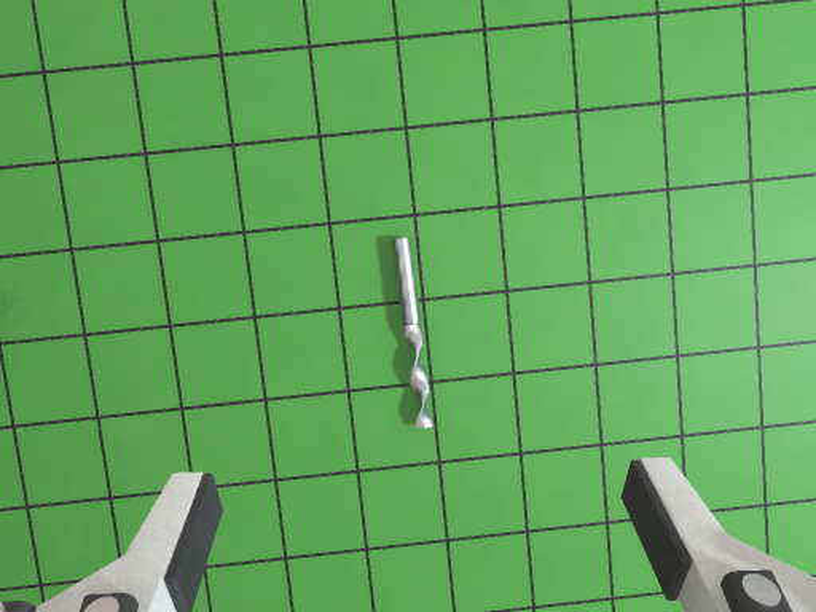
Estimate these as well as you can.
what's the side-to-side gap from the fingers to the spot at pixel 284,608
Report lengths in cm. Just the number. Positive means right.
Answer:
-7
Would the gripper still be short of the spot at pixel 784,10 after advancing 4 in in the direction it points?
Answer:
Yes.
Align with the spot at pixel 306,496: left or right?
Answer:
left
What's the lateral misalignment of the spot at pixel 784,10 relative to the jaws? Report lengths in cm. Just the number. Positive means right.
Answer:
+20
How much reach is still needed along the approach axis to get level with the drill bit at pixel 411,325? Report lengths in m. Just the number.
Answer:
0.17
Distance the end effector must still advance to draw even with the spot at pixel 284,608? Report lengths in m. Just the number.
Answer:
0.11
